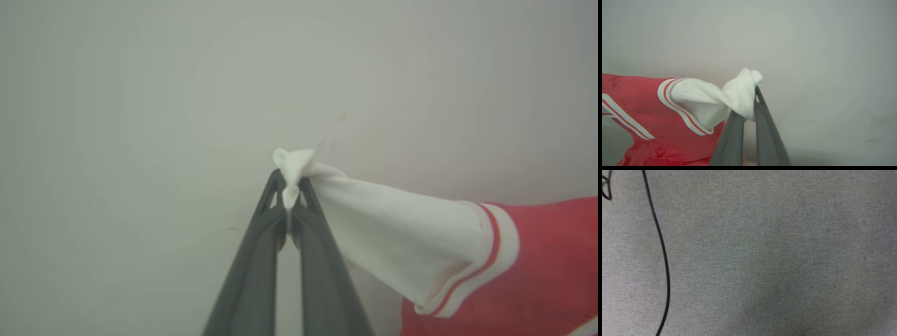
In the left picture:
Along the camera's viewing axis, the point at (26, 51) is 8.8 inches out.
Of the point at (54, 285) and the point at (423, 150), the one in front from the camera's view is the point at (423, 150).
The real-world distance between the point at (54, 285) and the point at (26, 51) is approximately 12.3 inches.
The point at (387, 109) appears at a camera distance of 9.6 inches.
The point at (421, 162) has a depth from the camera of 10.4 inches.
